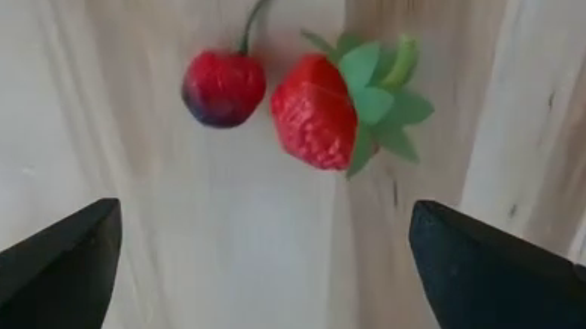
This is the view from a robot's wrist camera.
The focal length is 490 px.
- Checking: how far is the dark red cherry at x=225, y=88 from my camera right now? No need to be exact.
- Roughly 5 inches.
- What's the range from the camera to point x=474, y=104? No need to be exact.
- Point x=474, y=104 sits about 6 inches away.
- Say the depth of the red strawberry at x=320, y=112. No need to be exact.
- It's 5 inches away.
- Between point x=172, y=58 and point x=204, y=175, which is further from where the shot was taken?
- Point x=204, y=175.
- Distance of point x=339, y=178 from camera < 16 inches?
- yes
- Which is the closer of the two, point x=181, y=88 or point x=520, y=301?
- Point x=520, y=301, by the look of it.
